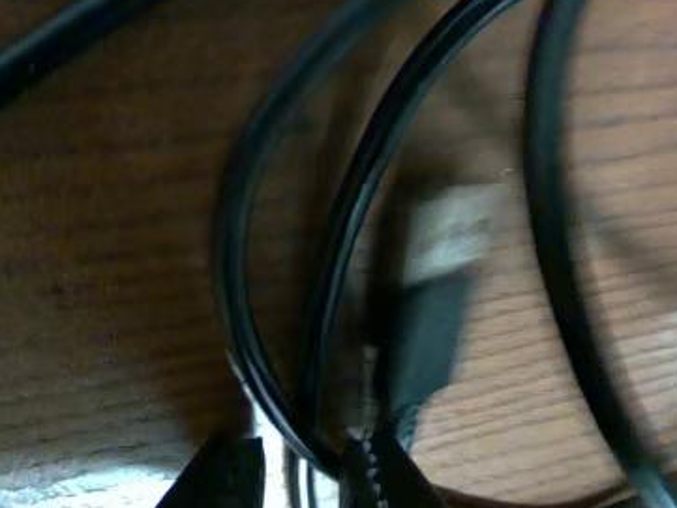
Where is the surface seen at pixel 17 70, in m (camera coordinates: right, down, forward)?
(-0.035, -0.020, 0.065)

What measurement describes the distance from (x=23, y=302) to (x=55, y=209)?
0.014 metres

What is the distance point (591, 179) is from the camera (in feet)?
0.325

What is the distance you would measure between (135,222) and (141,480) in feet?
0.140

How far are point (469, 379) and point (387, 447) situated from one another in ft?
0.088

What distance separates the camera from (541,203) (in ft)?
0.312

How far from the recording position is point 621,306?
0.113 meters

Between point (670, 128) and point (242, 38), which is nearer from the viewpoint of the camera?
point (242, 38)

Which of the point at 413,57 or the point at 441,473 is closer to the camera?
the point at 413,57

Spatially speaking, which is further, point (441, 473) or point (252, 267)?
point (441, 473)

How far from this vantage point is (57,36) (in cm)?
6.5

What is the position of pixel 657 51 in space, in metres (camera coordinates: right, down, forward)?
(0.048, -0.030, 0.094)

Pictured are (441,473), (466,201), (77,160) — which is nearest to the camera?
(77,160)

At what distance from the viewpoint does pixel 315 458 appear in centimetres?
9.8

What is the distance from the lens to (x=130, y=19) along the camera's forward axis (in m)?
0.067

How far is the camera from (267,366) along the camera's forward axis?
8.9cm

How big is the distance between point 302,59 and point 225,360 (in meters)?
0.044

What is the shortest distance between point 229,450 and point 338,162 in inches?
1.72

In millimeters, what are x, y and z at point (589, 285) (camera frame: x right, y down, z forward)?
(43, 6, 108)

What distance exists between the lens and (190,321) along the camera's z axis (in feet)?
0.279

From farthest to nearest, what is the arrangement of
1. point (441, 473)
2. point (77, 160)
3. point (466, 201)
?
1. point (441, 473)
2. point (466, 201)
3. point (77, 160)

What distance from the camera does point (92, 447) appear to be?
0.088 metres

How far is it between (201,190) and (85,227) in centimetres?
1.5
